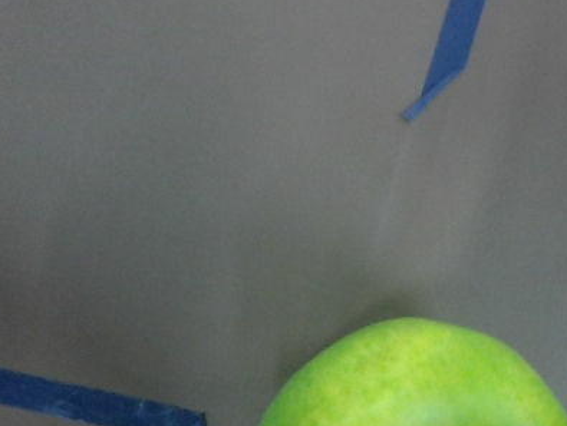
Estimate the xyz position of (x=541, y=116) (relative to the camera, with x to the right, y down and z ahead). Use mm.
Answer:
(75, -28, 188)

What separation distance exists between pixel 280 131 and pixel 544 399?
0.317 feet

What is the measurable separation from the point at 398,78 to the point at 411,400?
9.1 centimetres

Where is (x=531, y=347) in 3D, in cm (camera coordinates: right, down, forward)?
(7.5, 4.1, 19.5)

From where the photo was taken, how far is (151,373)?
188 mm

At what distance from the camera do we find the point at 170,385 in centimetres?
18.9

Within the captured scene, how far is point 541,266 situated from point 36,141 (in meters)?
0.14

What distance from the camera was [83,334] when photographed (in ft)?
0.61

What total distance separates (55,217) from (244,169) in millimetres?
51

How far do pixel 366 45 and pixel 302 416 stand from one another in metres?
0.10

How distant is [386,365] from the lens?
0.14 metres

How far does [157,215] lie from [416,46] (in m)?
0.09

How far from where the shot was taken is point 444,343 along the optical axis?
0.487ft

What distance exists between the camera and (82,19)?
0.18 metres

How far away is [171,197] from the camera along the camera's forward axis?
184 mm

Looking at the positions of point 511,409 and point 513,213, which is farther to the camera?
point 513,213

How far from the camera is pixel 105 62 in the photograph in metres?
0.18

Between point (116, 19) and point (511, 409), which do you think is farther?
point (116, 19)

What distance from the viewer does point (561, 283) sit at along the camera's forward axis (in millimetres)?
193

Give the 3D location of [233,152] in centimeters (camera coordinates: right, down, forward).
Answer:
(-1.3, -1.6, 18.4)

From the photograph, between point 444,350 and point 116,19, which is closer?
point 444,350
